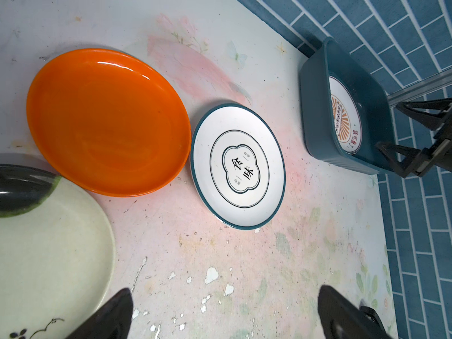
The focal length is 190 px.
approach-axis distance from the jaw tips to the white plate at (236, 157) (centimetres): 22.8
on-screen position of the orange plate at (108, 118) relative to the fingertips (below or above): above
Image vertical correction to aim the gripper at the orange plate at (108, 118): up
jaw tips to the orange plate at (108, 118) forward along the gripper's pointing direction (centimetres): 15.7
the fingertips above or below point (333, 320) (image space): above
